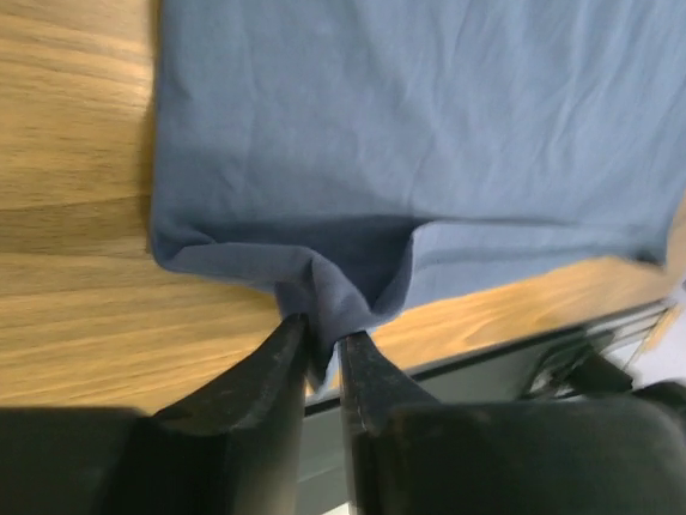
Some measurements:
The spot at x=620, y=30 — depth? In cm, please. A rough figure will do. Close to 26 cm.
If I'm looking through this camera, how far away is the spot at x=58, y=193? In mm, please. I'd estimate 137 mm.
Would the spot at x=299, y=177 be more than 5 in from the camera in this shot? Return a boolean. True
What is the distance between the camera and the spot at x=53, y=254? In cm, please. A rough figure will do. 14 cm from the camera.
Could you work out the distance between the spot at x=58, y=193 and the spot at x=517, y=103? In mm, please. Somewhere around 211 mm.
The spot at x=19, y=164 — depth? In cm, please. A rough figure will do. 13 cm.
